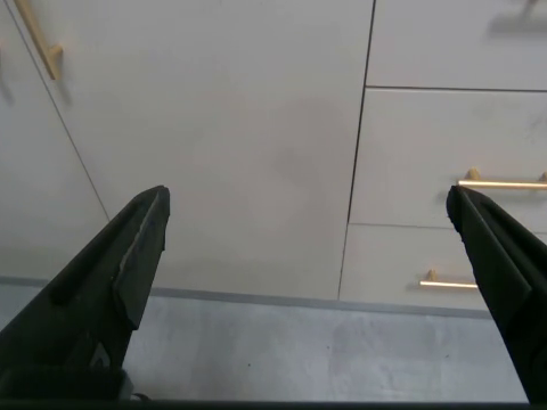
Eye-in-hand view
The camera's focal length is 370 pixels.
**Question:** Could you estimate how far point (476,97) is from the camera?
**Answer:** approximately 0.410 m

**Question:** In this picture, how far from the camera is point (339,243)?
**Answer:** approximately 0.617 m

**Question:** Tell me how far into the scene point (370,188) sits, measured from the camera.
**Answer:** approximately 0.523 m

**Question:** Now determine: point (366,194) or point (409,376), which is farther from the camera?
**Answer:** point (409,376)

**Question:** Between point (366,194) and point (459,276), how far is it?
**Answer:** approximately 0.258 m

**Question:** Which one is closer to the lens, point (459,276) or point (359,339), in this image?
**Answer:** point (459,276)

**Question:** Using depth, how far is point (409,376) from point (339,243)?
**Answer:** approximately 0.317 m

